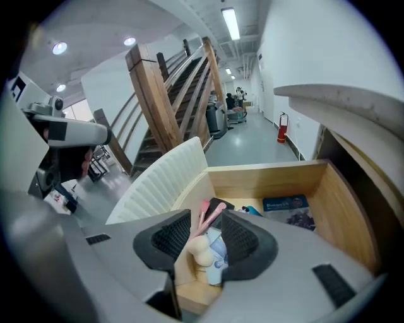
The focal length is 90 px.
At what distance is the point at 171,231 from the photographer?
6.7 cm

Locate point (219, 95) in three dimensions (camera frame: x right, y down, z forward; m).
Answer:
(0.404, -1.761, 2.125)

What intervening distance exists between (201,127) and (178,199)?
148.1cm

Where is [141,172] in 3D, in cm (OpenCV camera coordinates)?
(-121.2, 17.3, 163.9)

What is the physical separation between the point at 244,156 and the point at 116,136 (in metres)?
2.255

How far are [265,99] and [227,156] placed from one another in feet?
8.375

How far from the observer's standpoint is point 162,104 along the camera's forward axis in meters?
0.576

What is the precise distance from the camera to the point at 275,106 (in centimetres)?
169.0

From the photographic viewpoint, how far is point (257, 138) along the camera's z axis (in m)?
1.693

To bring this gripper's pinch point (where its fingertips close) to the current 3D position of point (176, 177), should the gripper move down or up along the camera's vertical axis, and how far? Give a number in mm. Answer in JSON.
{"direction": "up", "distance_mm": 29}

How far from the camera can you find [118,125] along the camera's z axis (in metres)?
1.376

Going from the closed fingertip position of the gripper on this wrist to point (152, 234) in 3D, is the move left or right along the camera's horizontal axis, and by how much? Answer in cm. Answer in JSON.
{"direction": "left", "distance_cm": 2.6}

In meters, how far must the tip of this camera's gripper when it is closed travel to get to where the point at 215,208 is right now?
0.106

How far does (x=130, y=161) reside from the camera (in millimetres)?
1641

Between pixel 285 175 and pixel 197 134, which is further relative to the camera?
pixel 197 134

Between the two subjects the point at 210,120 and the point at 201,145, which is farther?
the point at 210,120

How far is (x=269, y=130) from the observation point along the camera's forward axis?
188.0 cm

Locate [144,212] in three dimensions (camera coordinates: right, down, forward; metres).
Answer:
(-0.080, 0.065, 0.107)

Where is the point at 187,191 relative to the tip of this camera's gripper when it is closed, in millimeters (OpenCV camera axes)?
(-24, -1, 65)

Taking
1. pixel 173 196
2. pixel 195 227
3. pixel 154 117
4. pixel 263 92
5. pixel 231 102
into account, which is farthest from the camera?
pixel 231 102

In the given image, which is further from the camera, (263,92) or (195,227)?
(263,92)

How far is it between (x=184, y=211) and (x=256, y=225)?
0.250 feet

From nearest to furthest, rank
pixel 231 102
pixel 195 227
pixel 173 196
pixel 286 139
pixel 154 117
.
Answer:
pixel 173 196 → pixel 195 227 → pixel 154 117 → pixel 286 139 → pixel 231 102

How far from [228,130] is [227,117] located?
1.846ft

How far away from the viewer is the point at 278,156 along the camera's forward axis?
112.9 cm

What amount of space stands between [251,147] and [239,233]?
5.379ft

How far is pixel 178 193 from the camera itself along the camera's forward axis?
0.165 m
